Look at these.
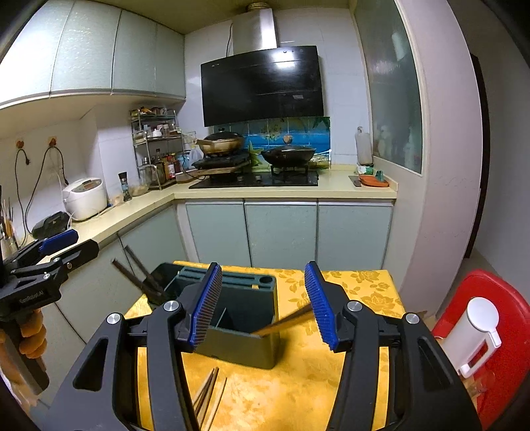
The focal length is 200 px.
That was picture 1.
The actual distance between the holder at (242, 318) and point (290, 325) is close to twelve centimetres.
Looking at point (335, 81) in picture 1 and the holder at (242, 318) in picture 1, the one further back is point (335, 81) in picture 1.
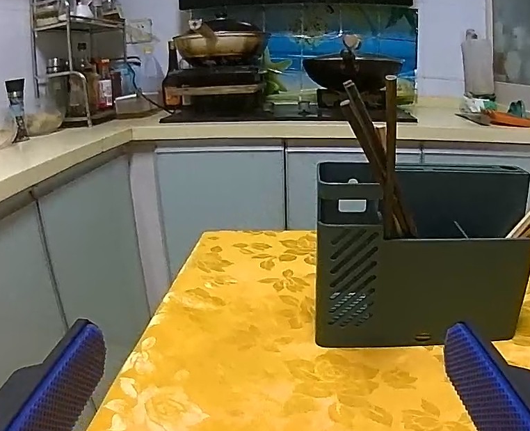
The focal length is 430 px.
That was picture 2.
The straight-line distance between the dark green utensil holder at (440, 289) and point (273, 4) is one hundred forty-four centimetres.
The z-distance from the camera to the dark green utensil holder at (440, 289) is thirty-six centimetres.
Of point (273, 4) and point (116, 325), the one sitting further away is point (273, 4).
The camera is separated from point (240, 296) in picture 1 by twenty-seven centimetres.
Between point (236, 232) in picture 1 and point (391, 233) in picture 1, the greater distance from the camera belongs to point (236, 232) in picture 1.
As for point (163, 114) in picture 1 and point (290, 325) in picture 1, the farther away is point (163, 114) in picture 1.
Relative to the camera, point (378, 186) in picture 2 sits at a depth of thirty-four centimetres.
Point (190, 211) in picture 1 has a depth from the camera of one hundred fourteen centimetres.
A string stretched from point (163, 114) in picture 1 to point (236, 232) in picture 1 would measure one hundred nine centimetres.
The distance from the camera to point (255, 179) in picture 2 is one hundred sixteen centimetres.
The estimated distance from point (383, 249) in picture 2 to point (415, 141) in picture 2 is eighty-one centimetres.
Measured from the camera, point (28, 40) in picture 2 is one hundred seventeen centimetres away.
